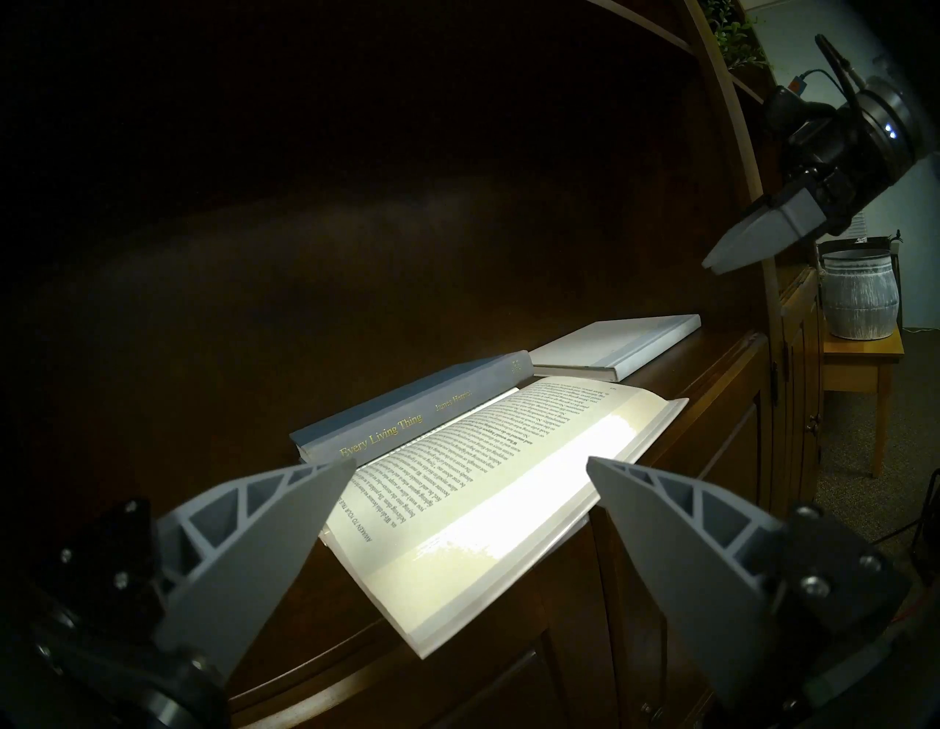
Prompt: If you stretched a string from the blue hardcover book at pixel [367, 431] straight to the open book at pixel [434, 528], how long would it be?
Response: 14.1 cm

